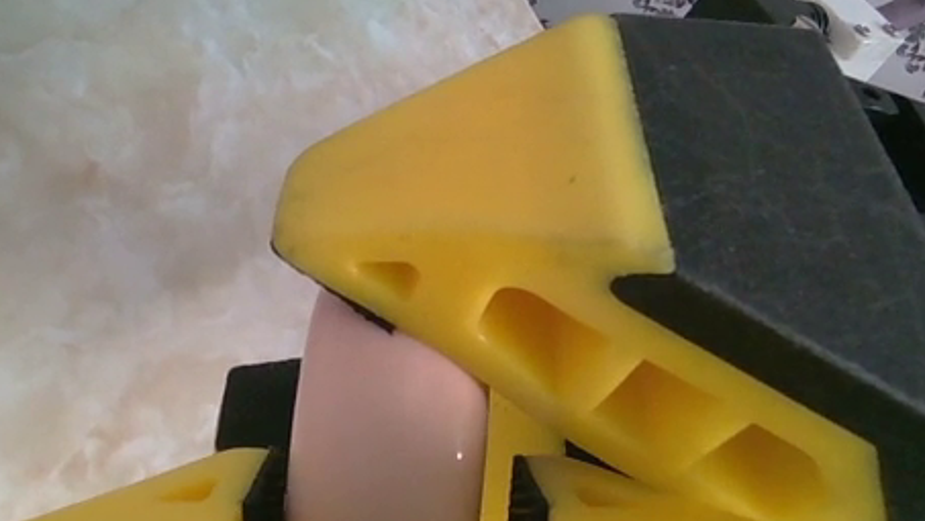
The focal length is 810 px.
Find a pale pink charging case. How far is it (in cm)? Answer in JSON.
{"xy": [391, 417], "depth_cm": 7.7}
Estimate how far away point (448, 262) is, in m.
0.072
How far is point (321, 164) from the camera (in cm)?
8.5
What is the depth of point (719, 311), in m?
0.063
